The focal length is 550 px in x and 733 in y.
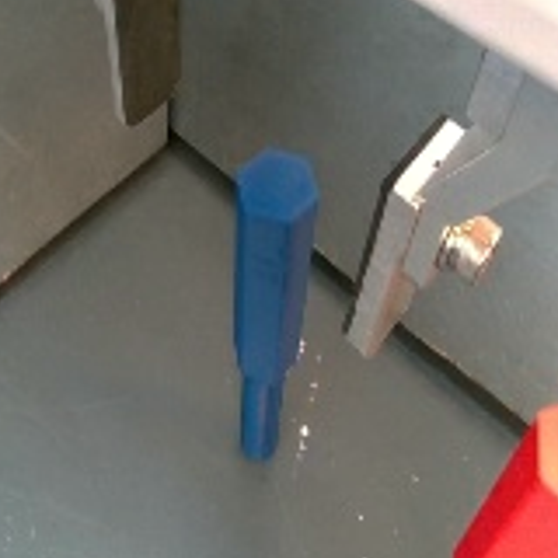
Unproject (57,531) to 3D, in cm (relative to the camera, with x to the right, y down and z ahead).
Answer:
(-8.2, 7.1, 19.3)

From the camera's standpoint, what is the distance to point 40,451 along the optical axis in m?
0.208

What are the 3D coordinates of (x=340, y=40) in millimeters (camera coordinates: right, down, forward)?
(28, -84, 264)

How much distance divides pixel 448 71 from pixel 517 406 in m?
0.108

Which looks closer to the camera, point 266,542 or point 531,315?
point 266,542

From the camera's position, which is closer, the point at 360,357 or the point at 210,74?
the point at 360,357

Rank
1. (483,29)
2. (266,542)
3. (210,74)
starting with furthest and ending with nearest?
(210,74) → (266,542) → (483,29)

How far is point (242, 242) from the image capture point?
5.84 inches

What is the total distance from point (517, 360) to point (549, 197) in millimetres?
50

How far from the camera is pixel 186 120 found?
302mm

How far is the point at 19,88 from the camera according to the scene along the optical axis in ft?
0.816

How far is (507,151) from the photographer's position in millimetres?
100

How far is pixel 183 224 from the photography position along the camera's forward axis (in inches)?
10.99

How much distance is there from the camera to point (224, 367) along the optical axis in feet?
0.776

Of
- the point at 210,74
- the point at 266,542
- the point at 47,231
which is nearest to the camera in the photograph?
the point at 266,542

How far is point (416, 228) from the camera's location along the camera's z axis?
0.115 m

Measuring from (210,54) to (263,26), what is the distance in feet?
0.106

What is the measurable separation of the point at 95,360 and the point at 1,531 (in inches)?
2.56

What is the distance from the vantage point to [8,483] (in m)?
0.200

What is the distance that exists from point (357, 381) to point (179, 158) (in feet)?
0.456

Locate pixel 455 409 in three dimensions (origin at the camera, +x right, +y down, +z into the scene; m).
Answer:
(0.073, 0.041, 0.236)
